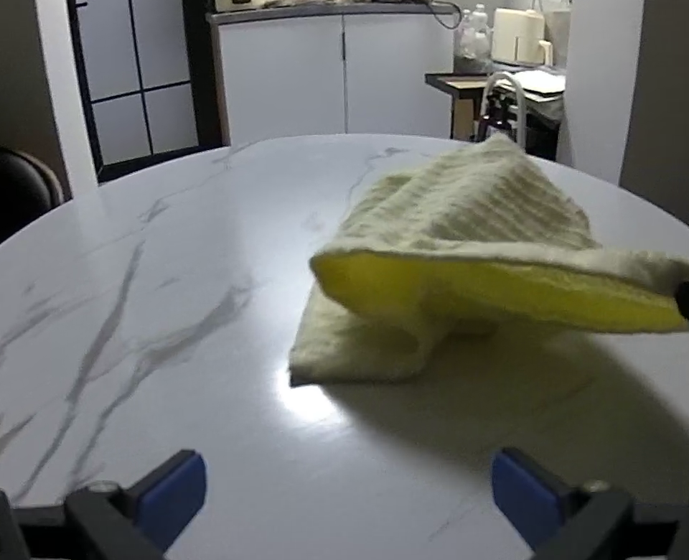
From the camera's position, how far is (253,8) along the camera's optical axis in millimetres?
1843

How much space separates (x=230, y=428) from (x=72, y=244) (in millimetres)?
234

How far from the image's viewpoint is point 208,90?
2369 millimetres

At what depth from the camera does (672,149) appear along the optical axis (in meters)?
1.118

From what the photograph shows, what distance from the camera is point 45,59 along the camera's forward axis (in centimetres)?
68.3

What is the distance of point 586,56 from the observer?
1125 mm

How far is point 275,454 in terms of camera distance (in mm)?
190

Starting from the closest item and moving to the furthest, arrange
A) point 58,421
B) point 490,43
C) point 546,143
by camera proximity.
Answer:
point 58,421
point 546,143
point 490,43

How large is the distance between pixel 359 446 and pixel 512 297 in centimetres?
8.3

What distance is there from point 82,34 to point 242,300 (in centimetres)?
244.1

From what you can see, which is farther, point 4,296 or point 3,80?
point 3,80

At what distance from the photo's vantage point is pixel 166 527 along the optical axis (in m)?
0.105

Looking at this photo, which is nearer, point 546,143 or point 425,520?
point 425,520

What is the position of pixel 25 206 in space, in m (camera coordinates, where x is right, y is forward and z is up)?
(-0.444, 0.642, 0.113)

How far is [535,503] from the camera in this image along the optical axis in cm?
10.4

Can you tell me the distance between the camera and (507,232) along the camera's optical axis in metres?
0.241

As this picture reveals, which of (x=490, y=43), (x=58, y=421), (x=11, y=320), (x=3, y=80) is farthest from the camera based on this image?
(x=490, y=43)

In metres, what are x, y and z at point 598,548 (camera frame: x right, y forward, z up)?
(0.040, 0.069, -0.041)

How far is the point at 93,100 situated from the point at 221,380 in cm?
250.4

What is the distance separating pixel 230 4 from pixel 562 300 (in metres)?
2.032

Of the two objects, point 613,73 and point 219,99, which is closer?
point 613,73

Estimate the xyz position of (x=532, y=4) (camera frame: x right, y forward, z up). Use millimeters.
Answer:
(918, 2271, 1391)

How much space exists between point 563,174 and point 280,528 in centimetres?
40.6
